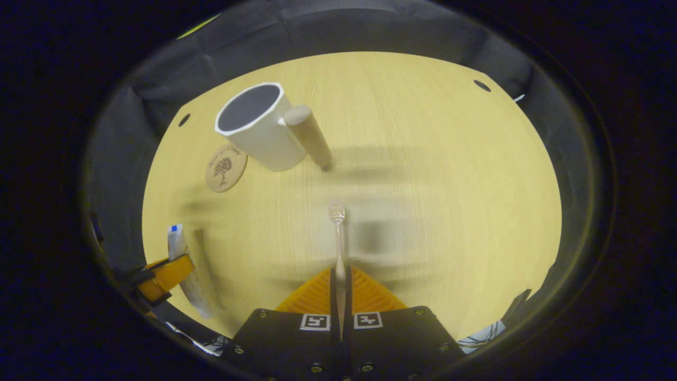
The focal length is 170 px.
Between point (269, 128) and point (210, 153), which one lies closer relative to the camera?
point (269, 128)

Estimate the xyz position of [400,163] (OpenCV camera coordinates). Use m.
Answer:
(0.077, -0.045, 0.200)

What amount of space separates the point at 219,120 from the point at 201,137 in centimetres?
23.2

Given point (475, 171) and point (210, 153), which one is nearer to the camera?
point (475, 171)

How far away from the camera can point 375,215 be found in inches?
7.31

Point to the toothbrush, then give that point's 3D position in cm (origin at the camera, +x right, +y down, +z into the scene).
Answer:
(338, 238), at (-0.1, 5.4, 17.9)

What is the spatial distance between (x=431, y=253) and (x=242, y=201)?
9.97 inches

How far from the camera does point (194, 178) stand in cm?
22.9

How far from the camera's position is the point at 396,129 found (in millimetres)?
215

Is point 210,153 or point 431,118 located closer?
point 431,118

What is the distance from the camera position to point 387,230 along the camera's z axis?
17.9 cm

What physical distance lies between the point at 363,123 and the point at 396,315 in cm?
24.8

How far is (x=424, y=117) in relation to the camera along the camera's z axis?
21.7 cm

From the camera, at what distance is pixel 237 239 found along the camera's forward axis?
19.1 cm

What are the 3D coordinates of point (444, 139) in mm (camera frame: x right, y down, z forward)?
(154, -91, 203)

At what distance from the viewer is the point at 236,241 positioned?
0.626ft

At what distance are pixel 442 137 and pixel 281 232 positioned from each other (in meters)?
0.265

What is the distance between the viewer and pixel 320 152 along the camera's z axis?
157 mm

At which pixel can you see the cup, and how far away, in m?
(259, 127), 0.124 m
